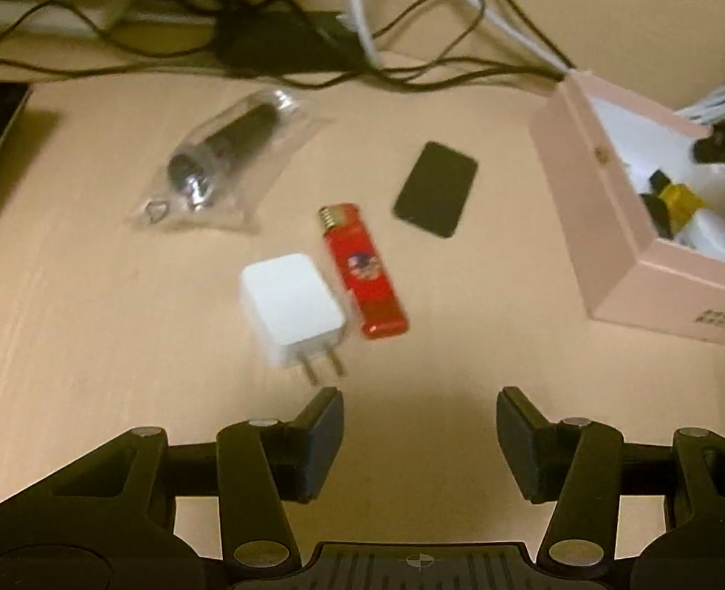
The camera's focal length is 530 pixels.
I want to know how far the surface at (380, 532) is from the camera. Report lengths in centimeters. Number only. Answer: 19.5
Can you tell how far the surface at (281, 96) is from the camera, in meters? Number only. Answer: 0.344
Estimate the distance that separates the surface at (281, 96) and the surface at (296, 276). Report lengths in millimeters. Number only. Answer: 163
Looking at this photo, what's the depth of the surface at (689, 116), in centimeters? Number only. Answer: 44.5
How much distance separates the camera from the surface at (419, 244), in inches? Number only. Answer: 11.8
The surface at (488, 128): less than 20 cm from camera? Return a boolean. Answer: False
